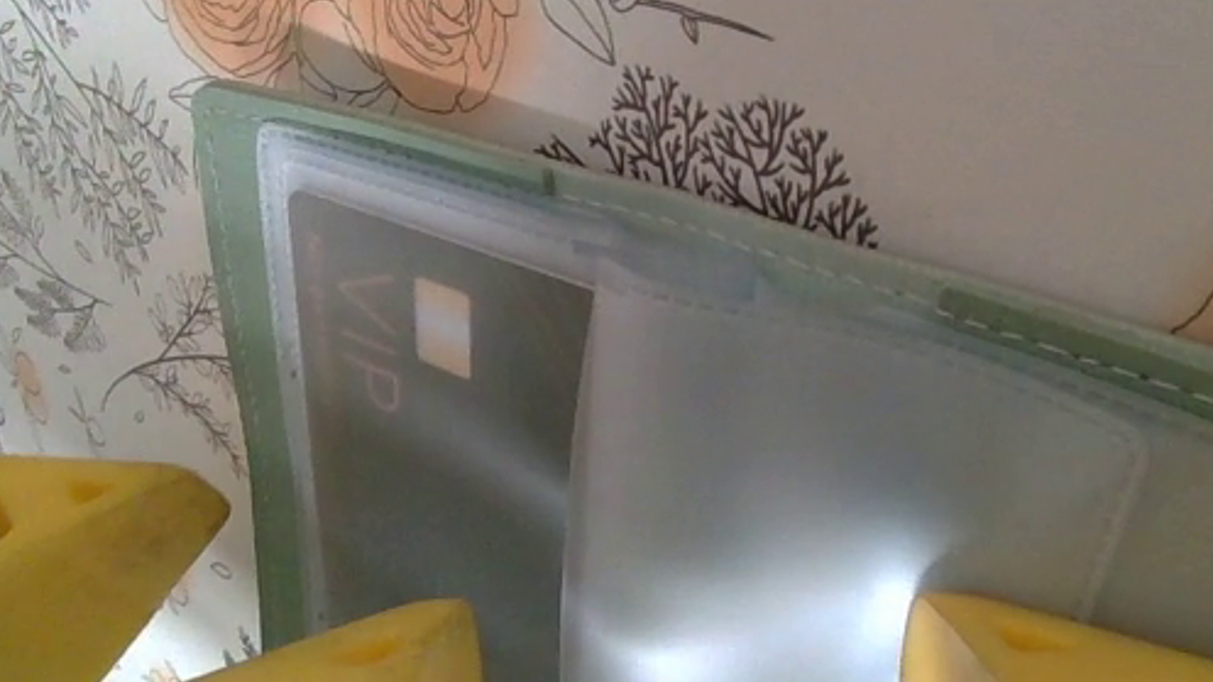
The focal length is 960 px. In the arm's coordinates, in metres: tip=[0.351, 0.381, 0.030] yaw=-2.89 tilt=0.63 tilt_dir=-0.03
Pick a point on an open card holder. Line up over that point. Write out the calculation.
Open card holder: at (240, 326)
Spot straight below the gripper: (747, 593)
Error right in the picture ≈ -0.080 m
Error up in the picture ≈ 0.018 m
Picture right, in the arm's axes = (cos(yaw), sin(yaw)) = (cos(-2.89), sin(-2.89)) = (-0.969, -0.249)
Picture up, in the arm's axes = (-sin(yaw), cos(yaw)) = (0.249, -0.969)
Move = error right * picture right + error up * picture up = -0.080 * (-0.969, -0.249) + 0.018 * (0.249, -0.969) = (0.082, 0.002) m
New position = tip + move = (0.351, 0.381) + (0.082, 0.002) = (0.433, 0.383) m
Length of the move = sqrt(0.082^2 + 0.002^2) = 0.082 m
Lined up already (within 0.02 m)? 0.082 >= 0.02, so no
